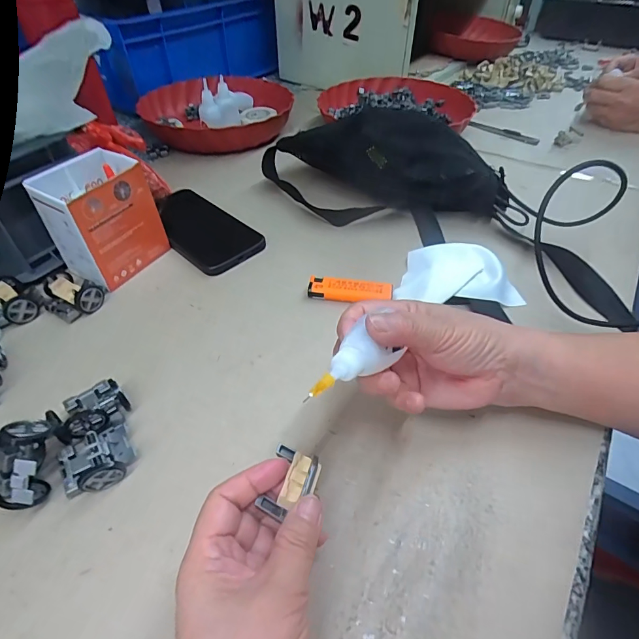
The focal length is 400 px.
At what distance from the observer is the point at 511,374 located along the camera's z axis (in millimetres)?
261

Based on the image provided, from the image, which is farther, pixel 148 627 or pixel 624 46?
pixel 624 46

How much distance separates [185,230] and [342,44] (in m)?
0.552

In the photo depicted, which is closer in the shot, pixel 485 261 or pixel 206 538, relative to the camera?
pixel 206 538

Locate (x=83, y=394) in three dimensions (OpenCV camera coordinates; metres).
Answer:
(-0.177, 0.057, 0.302)

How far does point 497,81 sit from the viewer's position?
31.94 inches

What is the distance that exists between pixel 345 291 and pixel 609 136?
59.5cm

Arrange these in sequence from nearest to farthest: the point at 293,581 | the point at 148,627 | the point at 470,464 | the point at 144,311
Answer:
the point at 293,581
the point at 148,627
the point at 470,464
the point at 144,311

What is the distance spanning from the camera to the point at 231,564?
0.613 feet

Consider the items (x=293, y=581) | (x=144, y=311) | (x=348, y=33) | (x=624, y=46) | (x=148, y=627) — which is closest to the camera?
(x=293, y=581)

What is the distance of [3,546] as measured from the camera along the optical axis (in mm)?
240

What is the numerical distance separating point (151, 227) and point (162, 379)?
0.177 m

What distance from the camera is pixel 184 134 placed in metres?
0.588

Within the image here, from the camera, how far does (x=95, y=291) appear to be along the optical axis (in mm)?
374

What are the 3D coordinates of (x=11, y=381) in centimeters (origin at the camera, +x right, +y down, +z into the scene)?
(-25.1, 5.0, 32.7)

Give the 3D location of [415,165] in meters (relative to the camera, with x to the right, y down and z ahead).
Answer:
(0.110, -0.175, 0.457)

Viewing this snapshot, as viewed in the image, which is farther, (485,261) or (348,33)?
(348,33)

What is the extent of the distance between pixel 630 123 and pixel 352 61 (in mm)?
508

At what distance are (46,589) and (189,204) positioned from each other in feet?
1.345

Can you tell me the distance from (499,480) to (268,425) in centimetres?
16.4

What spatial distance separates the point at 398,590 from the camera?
0.729ft

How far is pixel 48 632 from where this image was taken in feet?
0.695

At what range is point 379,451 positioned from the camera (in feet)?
0.917
